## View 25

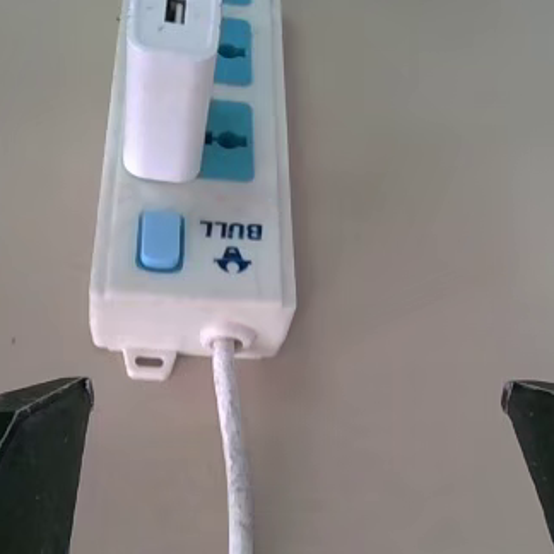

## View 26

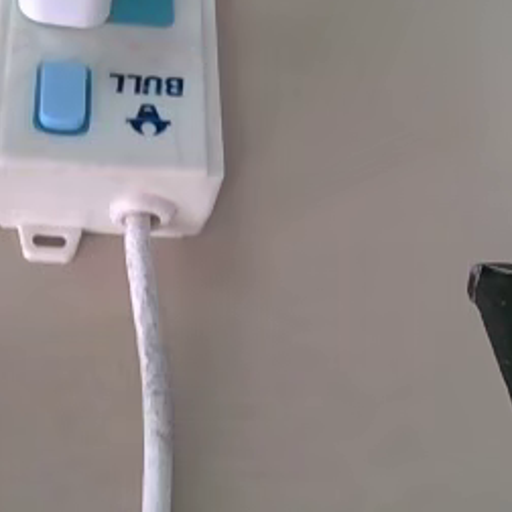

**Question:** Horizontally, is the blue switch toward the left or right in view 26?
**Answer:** Left

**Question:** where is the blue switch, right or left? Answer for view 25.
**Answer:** Left

